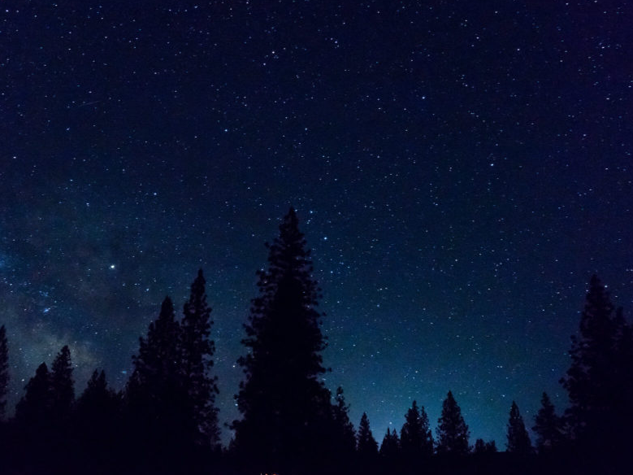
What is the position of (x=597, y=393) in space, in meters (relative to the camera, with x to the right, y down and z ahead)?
(18.42, 10.31, 34.13)

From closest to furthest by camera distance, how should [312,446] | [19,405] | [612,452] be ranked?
[312,446], [612,452], [19,405]

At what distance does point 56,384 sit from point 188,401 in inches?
1055

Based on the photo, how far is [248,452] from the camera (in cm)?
2612

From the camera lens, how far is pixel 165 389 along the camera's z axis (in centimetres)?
3186

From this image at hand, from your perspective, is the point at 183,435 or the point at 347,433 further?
the point at 347,433

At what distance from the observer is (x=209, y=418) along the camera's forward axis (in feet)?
114

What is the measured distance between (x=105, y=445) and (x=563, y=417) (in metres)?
32.9

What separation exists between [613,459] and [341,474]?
20.9m

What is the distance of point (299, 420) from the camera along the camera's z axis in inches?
1039

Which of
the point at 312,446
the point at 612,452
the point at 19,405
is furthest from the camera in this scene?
the point at 19,405

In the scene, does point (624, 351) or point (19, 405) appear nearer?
point (624, 351)

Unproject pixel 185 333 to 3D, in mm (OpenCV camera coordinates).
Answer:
(-9292, 6777, 34273)

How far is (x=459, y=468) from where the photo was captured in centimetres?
5699

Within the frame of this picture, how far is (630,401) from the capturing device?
1290 inches

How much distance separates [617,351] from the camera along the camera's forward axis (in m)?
34.8

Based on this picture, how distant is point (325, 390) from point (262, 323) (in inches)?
207

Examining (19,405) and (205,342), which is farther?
(19,405)

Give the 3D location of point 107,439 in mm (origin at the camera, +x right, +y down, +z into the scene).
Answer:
(-14317, 13843, 32703)

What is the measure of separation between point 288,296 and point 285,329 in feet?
6.58

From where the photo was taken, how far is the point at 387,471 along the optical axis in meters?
60.7

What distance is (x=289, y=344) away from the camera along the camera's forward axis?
2780cm

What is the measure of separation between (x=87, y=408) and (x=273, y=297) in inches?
727
